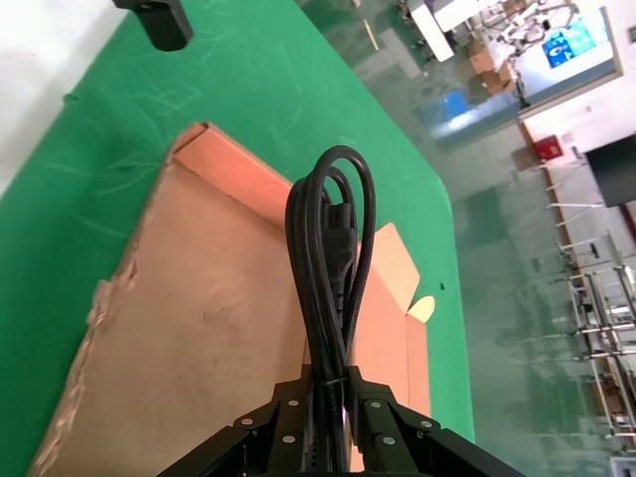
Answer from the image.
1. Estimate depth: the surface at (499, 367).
~2.78 metres
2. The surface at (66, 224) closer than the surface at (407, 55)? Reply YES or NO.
YES
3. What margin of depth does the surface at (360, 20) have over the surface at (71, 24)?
~3.07 metres
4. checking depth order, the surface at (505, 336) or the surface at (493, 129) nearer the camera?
The surface at (505, 336)
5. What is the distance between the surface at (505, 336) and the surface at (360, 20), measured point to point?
~2.92 metres
